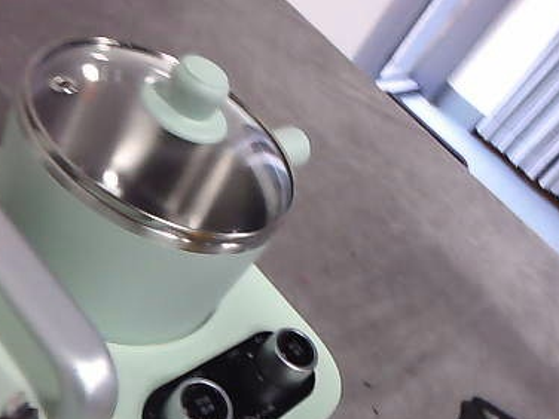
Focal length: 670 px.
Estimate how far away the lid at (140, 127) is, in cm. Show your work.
Physical span ≈ 15.2 cm
Edges: (34, 61), (281, 214)
Span in the image = √((281 - 34)² + (214 - 61)²) = 291 px
Distance from the camera = focal length × physical span / span in the image = 670 × 15.2 / 291 = 35.0 cm
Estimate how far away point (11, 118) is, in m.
0.336
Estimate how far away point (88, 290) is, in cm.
33.7
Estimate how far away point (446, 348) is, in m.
0.621
